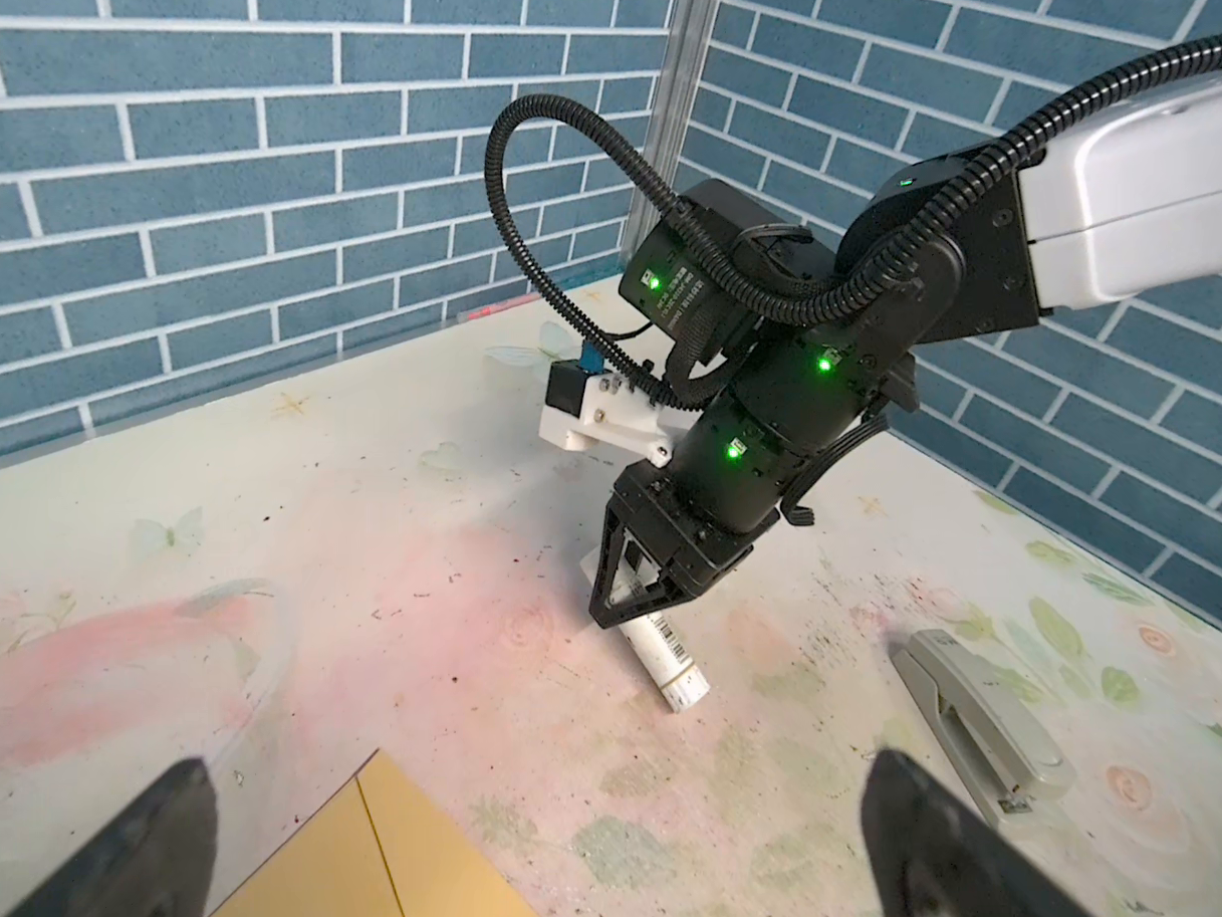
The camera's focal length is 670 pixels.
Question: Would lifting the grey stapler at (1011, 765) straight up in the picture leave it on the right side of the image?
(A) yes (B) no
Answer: A

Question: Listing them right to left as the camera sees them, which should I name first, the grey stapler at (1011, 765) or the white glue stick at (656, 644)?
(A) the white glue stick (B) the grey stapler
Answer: B

